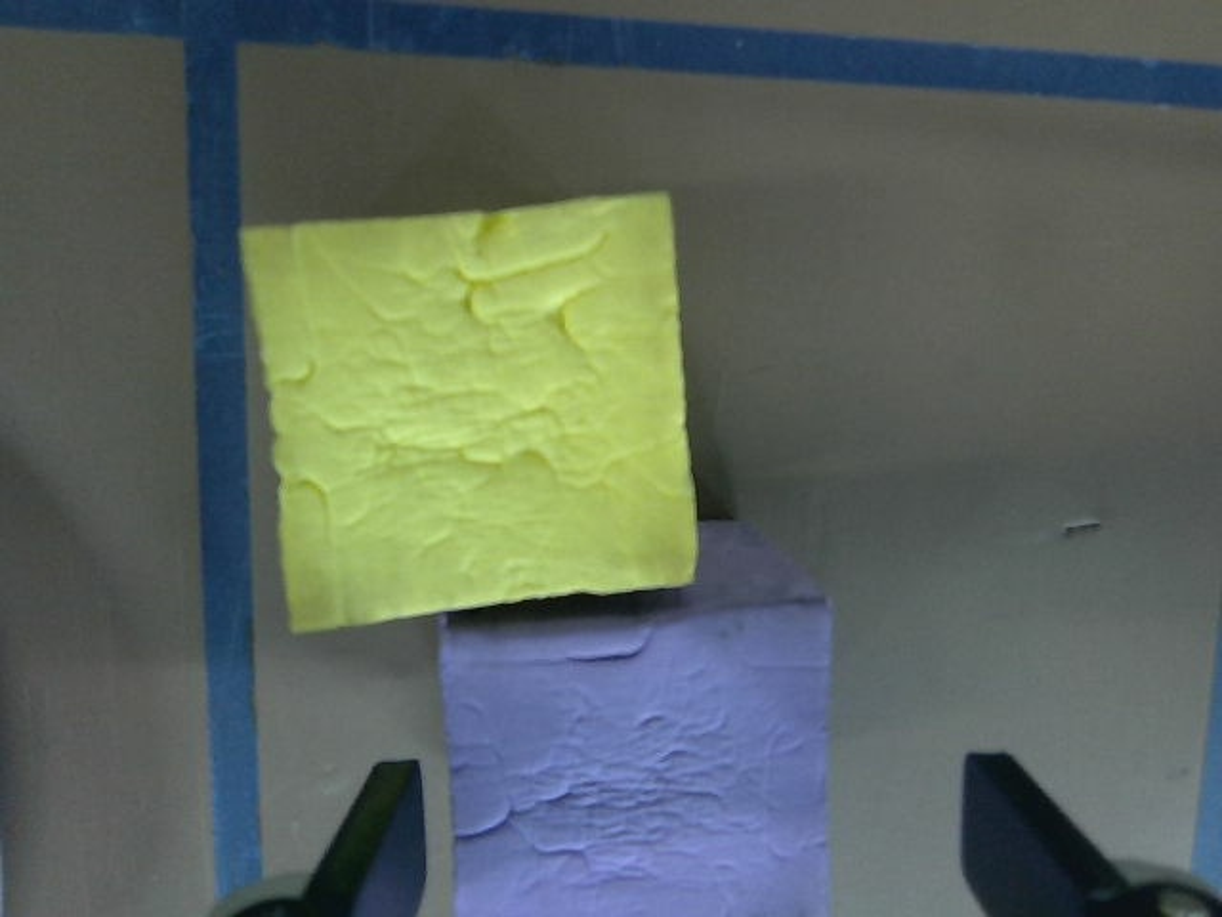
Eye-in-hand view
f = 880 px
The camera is 0.189 meters above the table.
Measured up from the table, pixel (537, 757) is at 0.058 meters.
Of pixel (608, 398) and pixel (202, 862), pixel (608, 398) is higher.
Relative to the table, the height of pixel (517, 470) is 0.058 meters.
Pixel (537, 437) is 0.058 meters above the table.
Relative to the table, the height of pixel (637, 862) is 0.058 meters.
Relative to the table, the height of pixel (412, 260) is 0.059 meters.
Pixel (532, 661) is 0.058 meters above the table.
